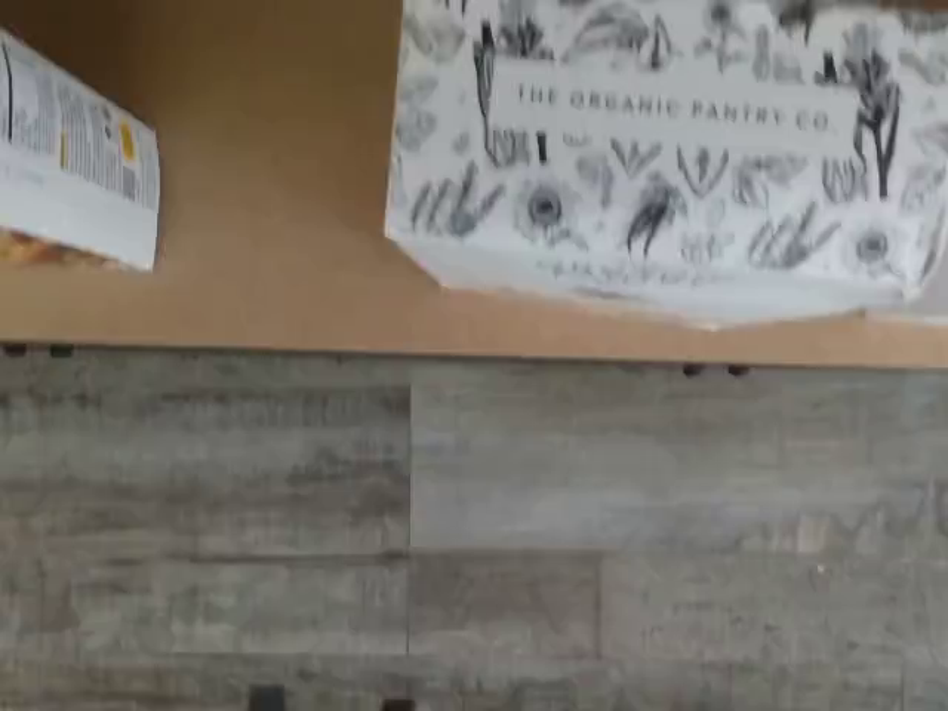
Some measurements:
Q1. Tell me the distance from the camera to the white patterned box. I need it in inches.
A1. 7.5 inches

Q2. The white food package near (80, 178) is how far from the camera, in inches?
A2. 12.0 inches

